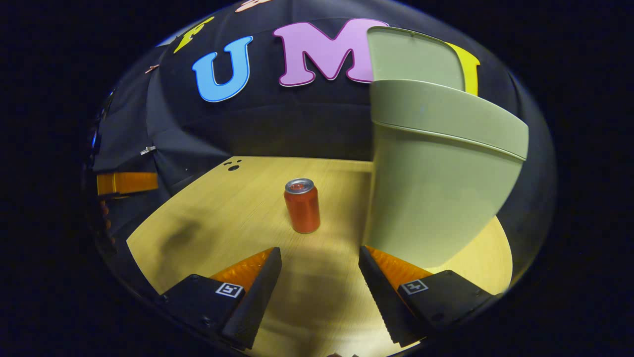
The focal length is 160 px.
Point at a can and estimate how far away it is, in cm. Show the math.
Position in the image: (300, 190)
Edges: (287, 207), (318, 203)
Apparent size = √((318 - 287)² + (207 - 203)²) = 31 px
True size ≈ 6.0 cm
Depth = focal length × true size / apparent size = 160 × 6.0 / 31 = 31.0 cm
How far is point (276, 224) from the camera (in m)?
0.37
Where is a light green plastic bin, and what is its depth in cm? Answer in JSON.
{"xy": [437, 201], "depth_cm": 12.3}
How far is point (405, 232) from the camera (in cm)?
16.1
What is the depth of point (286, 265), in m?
0.26
